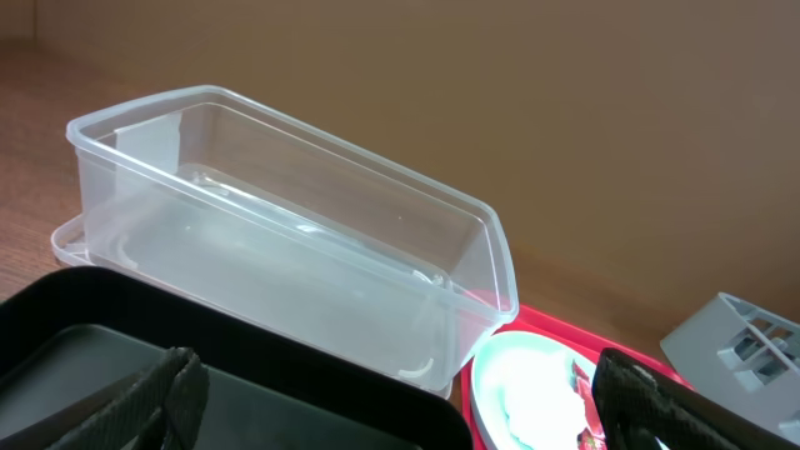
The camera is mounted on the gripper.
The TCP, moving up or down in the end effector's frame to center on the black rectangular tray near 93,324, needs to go 9.6 cm down.
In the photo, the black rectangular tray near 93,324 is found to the left of the gripper.
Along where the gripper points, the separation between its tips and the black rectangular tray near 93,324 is 13.0 cm.
